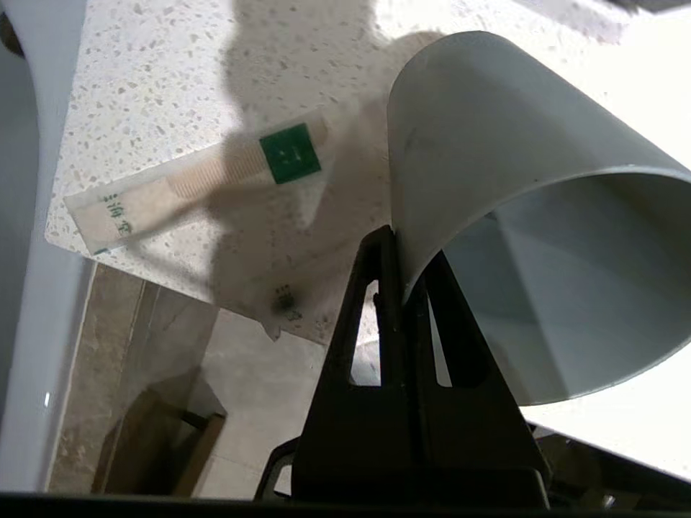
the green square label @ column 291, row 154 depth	27.0 centimeters.
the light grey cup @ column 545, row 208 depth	16.5 centimeters.
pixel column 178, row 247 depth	29.7 centimeters.
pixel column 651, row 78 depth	24.8 centimeters.
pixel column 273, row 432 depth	155.6 centimeters.
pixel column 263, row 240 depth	29.3 centimeters.
